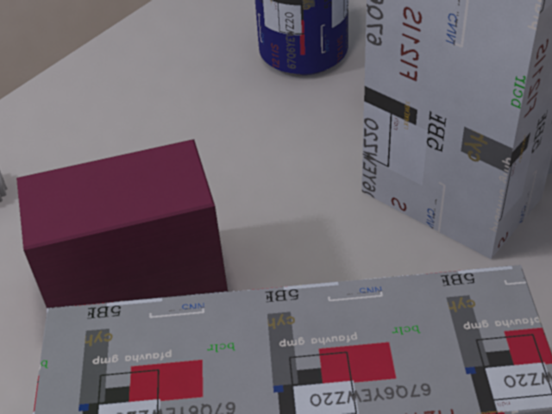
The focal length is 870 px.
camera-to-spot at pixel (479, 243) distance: 48.4 cm.
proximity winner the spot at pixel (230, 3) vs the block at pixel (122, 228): The block at pixel (122, 228).
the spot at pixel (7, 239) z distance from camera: 51.7 cm.
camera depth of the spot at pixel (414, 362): 36.3 cm.
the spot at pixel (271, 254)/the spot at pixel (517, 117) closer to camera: The spot at pixel (517, 117).
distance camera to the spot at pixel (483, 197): 46.0 cm.
